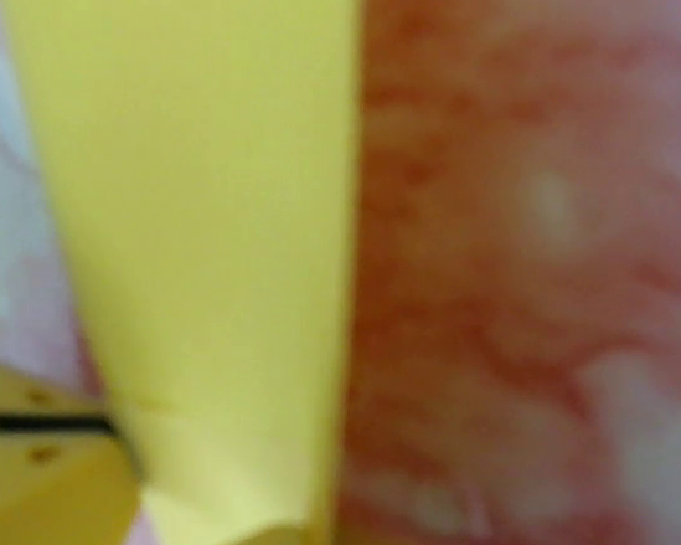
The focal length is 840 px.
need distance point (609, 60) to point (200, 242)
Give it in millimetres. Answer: 59 millimetres.
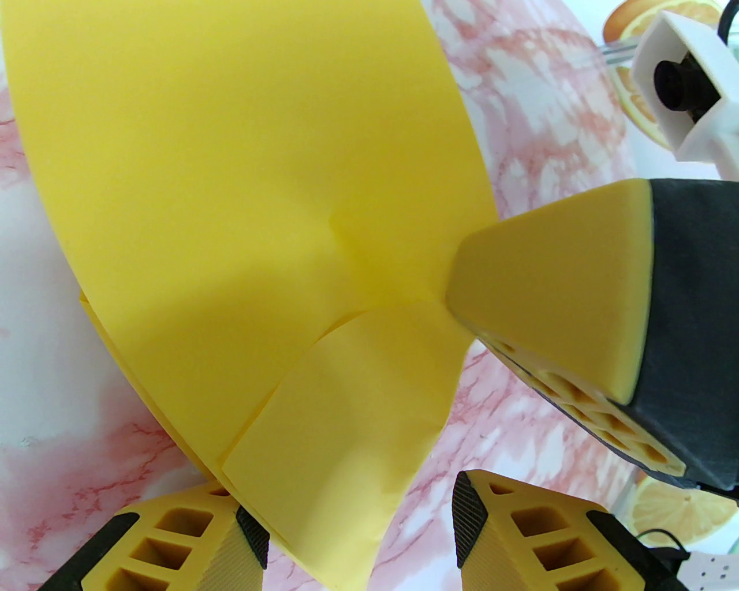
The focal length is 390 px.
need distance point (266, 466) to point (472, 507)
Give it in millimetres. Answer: 49 millimetres.
